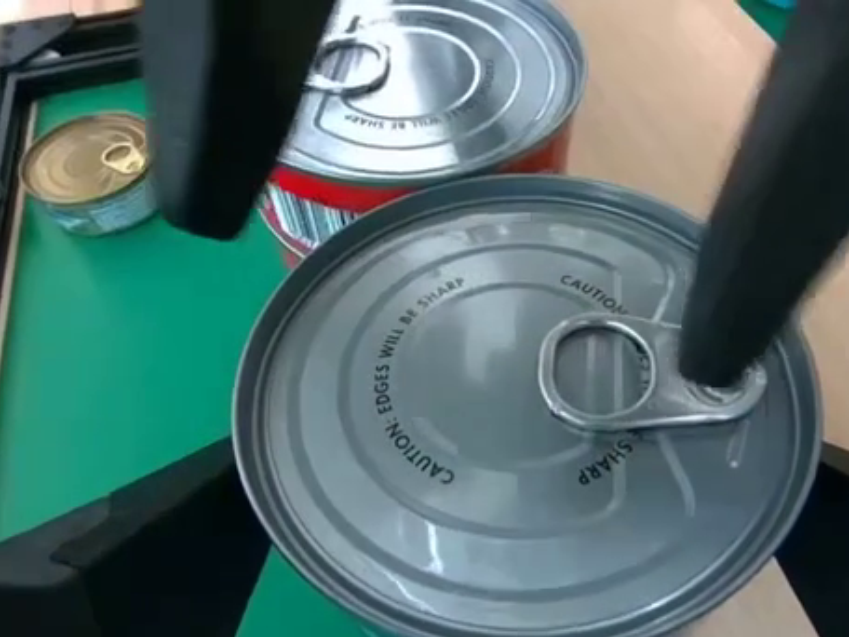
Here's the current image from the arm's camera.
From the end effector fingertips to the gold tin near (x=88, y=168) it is 0.399m.
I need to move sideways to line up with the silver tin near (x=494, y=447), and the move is 0.006m to the left.
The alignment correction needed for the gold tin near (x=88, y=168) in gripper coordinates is 0.255m to the left and 0.028m up.
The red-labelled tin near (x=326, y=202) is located 0.065m from the end effector's fingertips.
